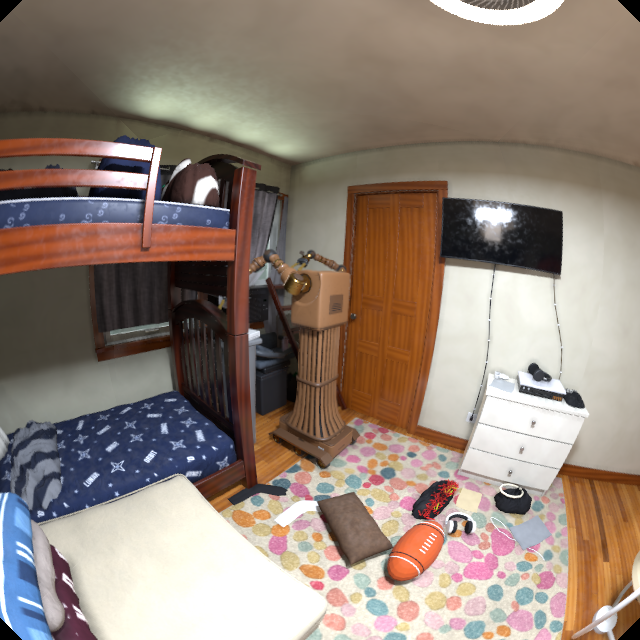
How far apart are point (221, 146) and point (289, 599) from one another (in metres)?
2.81

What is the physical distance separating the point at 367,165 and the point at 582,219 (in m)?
1.80

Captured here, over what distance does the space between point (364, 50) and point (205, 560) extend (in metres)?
2.14

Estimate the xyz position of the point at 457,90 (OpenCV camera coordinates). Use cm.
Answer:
(75.9, -126.7, 91.7)

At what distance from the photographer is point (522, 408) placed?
1.22 meters

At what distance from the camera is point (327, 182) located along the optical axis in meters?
2.28

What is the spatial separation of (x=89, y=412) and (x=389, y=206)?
2855mm

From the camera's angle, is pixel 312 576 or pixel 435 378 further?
pixel 435 378

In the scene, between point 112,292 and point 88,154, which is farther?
point 112,292

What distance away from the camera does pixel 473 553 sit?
0.85 meters

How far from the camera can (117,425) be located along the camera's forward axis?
1167 mm

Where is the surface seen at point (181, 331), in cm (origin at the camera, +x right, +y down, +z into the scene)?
(-95.9, 8.0, 165.2)

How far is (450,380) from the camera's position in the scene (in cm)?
184.4

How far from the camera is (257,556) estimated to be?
0.61m

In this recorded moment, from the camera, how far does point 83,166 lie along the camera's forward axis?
101.6cm

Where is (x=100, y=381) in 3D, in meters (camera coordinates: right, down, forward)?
(-1.589, 0.445, 1.405)

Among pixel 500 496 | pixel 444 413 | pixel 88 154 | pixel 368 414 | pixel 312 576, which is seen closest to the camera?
pixel 88 154

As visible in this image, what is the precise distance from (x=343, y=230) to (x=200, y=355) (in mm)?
1580

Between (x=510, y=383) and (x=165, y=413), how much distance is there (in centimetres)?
230.3

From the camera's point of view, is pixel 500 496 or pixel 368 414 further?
pixel 368 414

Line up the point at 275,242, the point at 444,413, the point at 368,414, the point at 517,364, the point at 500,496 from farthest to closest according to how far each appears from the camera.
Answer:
the point at 275,242 > the point at 368,414 > the point at 444,413 > the point at 517,364 > the point at 500,496

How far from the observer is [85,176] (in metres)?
0.52

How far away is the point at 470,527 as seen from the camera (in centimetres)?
98.0
